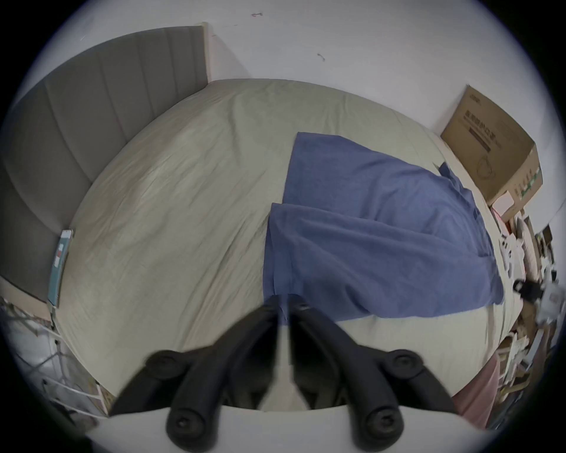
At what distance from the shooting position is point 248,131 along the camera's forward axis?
315 mm

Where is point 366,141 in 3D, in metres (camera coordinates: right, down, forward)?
(0.211, -0.218, 0.354)

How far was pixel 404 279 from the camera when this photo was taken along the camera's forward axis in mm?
182

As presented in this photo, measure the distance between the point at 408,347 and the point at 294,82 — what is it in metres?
1.000

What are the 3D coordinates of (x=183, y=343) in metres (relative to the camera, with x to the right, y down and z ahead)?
(-0.103, 0.120, 0.125)

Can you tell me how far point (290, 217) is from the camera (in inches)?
8.23

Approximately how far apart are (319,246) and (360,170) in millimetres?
185

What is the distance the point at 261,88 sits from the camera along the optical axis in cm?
51.3

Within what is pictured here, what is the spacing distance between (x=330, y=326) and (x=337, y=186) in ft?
0.734

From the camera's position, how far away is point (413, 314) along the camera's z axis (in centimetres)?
15.8

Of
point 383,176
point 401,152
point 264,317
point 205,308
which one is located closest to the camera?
point 264,317

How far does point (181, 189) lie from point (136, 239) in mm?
102

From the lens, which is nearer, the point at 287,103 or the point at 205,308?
the point at 205,308

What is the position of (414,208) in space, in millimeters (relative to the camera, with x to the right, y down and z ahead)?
(245, -35, 248)

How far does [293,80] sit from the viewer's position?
2.123 feet

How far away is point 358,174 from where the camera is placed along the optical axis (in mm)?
274

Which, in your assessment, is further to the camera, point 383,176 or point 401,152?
point 401,152

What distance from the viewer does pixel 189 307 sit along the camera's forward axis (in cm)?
14.6

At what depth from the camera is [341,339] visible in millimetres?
59

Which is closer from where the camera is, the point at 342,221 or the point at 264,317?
the point at 264,317

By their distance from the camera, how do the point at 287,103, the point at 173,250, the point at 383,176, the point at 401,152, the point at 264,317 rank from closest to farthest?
the point at 264,317
the point at 173,250
the point at 383,176
the point at 401,152
the point at 287,103

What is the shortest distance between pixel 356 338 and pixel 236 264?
157 millimetres

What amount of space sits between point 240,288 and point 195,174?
195 millimetres
